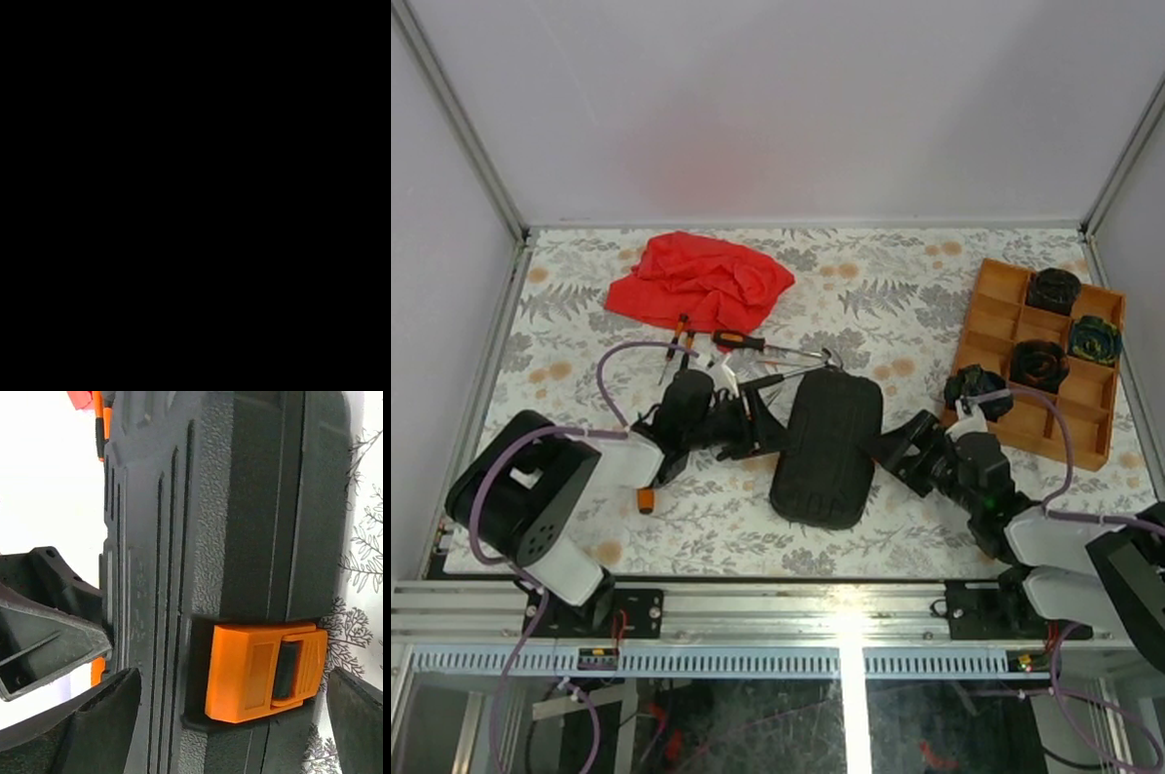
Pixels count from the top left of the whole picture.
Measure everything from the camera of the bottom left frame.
end effector to the case near <212, 508> axial (millimeters): 34
sideways alignment to the case near <212, 508> (millimeters): 7 to the left
